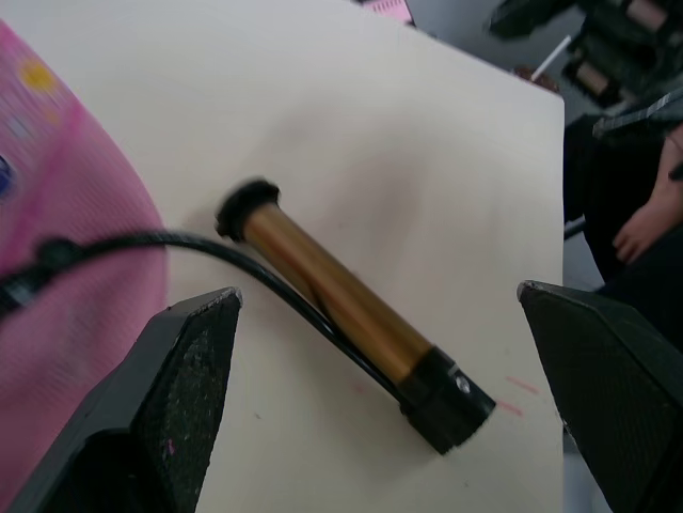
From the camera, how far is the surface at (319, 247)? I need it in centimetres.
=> roughly 23.8 centimetres
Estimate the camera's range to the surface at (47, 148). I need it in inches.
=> roughly 5.9 inches
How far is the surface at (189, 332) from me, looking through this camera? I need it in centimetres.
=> roughly 7.2 centimetres
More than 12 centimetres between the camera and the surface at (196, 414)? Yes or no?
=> no
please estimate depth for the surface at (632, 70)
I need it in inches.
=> roughly 8.7 inches
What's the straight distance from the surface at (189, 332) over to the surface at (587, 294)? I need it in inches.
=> roughly 3.0 inches
